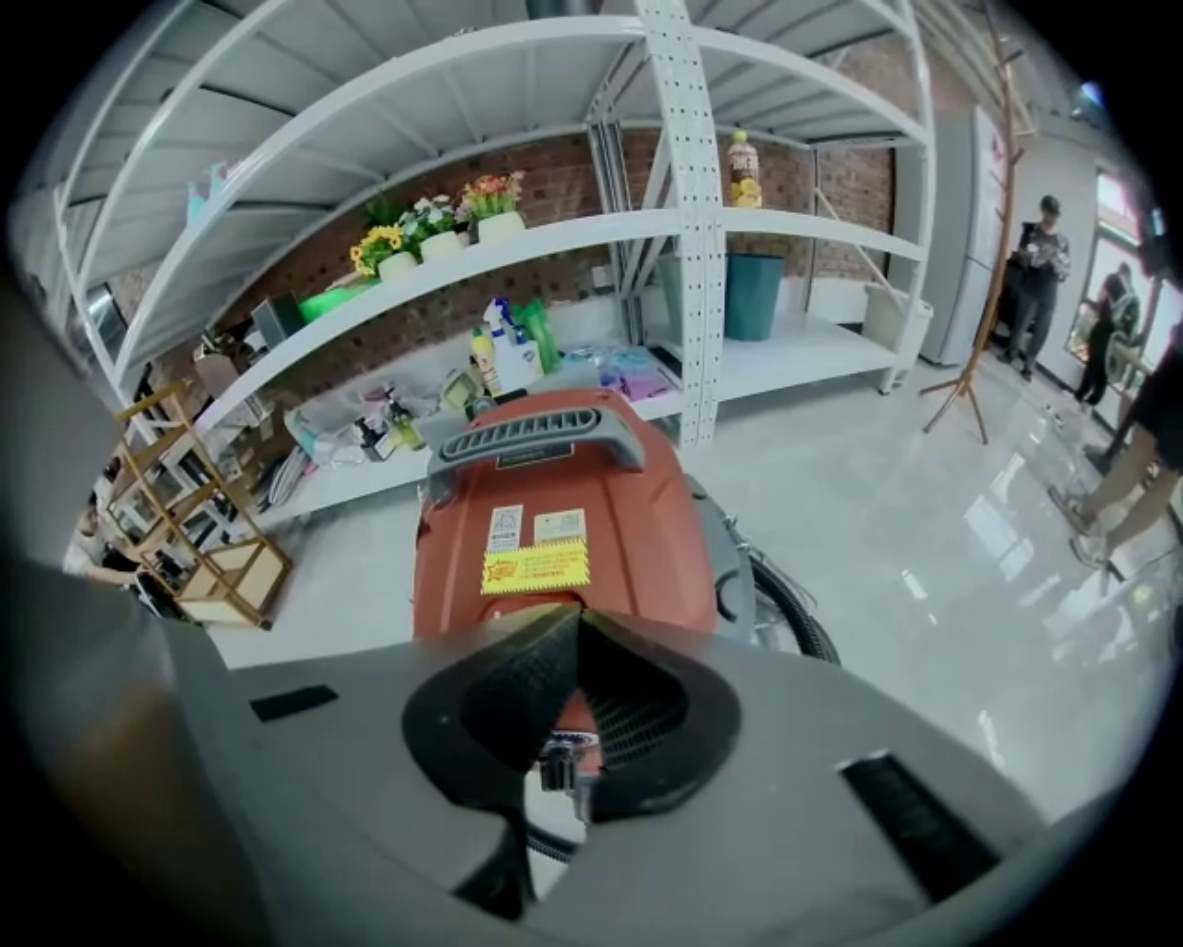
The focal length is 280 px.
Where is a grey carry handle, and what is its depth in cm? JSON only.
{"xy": [548, 435], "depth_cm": 15.9}
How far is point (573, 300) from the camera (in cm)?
105.6
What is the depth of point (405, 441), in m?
0.73
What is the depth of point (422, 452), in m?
0.74
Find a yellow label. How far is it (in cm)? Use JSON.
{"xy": [557, 563], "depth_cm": 14.3}
